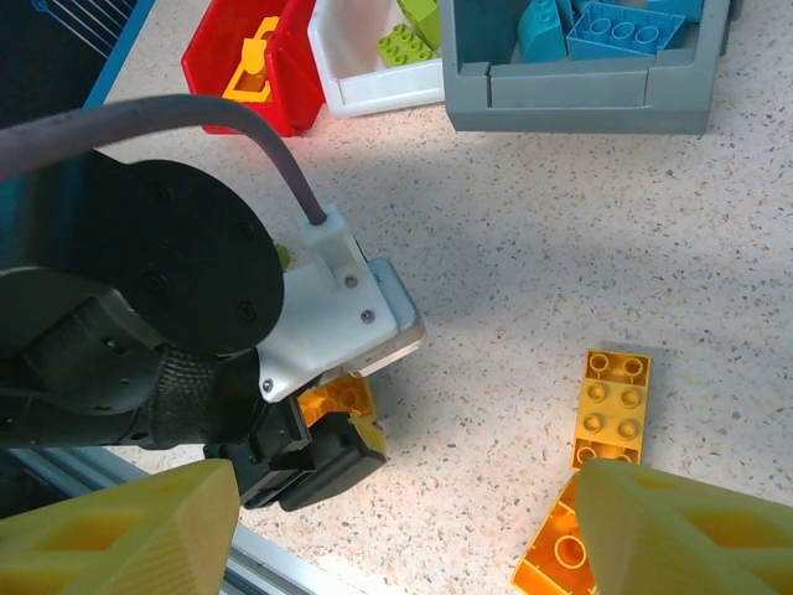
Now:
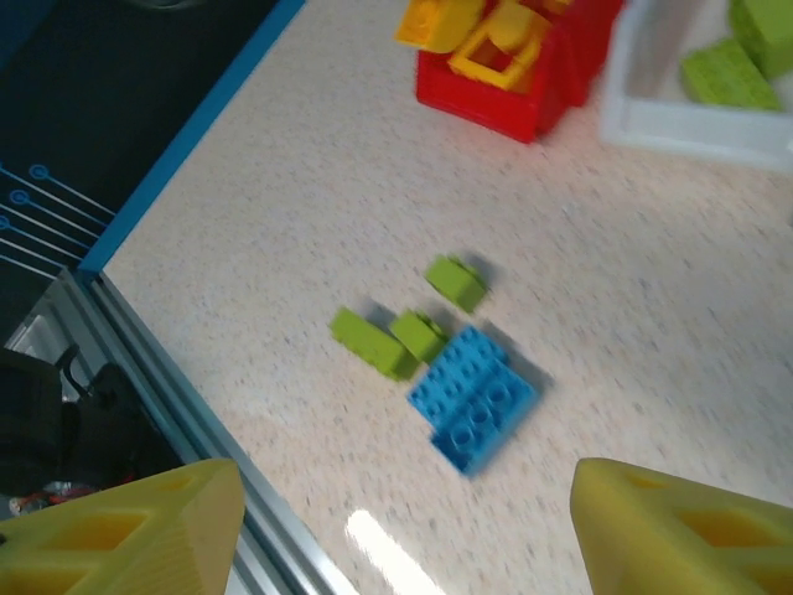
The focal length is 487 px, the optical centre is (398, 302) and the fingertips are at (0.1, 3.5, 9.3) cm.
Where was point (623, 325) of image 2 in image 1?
[386, 240]
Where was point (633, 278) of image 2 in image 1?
[386, 205]
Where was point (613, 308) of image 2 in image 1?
[377, 231]
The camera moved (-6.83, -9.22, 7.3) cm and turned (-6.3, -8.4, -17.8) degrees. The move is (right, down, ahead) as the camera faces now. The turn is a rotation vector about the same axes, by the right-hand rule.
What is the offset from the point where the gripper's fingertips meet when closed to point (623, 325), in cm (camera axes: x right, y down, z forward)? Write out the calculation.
Same point in image 1: (386, 240)
Lens distortion: small
Without the rotation = (386, 240) rotated by (6.3, 8.4, 17.8) degrees = (486, 195)
Shift in x = 486 - 623 = -137 px
Pixels from centre = 486 - 398 = 88 px
Depth = (focal length * move right - pixels from centre * move ahead) / shift = (487 * (-6.83) - 88 * 7.3) / (-137) = (-3326.21 - 642.4) / (-137) = -3968.61 / (-137) = 29.0 cm
Right of the camera = (x - centre x) * depth / focal length = (623 - 398) * 29.0 / 487 = 13.4 cm
Down from the camera = (y - centre y) * depth / focal length = (325 - 302) * 29.0 / 487 = 1.4 cm
From the fingertips = (right, down, depth) - fingertips = (13.4, 1.4, 29.0) - (0.1, 3.5, 9.3) = (13.3, -2.1, 19.7) cm
Between the fingers? no
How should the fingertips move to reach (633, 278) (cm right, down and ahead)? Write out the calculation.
Same point in image 1: (386, 205)
Lens distortion: small
Without the rotation = (386, 205) rotated by (6.3, 8.4, 17.8) degrees = (497, 159)
Shift in x = 497 - 633 = -136 px
Pixels from centre = 497 - 398 = 99 px
Depth = (focal length * move right - pixels from centre * move ahead) / shift = (487 * (-6.83) - 99 * 7.3) / (-136) = (-3326.21 - 722.7) / (-136) = -4048.91 / (-136) = 29.8 cm
Right of the camera = (x - centre x) * depth / focal length = (633 - 398) * 29.8 / 487 = 14.4 cm
Down from the camera = (y - centre y) * depth / focal length = (278 - 302) * 29.8 / 487 = -1.5 cm
From the fingertips = (right, down, depth) - fingertips = (14.4, -1.5, 29.8) - (0.1, 3.5, 9.3) = (14.3, -5.0, 20.5) cm
Between the fingers? no
